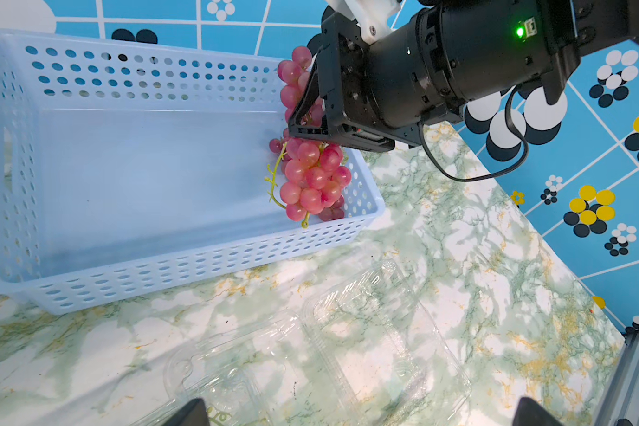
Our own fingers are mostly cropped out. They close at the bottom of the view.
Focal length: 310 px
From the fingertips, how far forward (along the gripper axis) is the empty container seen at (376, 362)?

Around 8.1 in.

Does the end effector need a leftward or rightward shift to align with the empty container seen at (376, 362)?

Right.

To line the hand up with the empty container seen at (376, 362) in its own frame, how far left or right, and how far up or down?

Right 1.0 in, down 8.0 in.

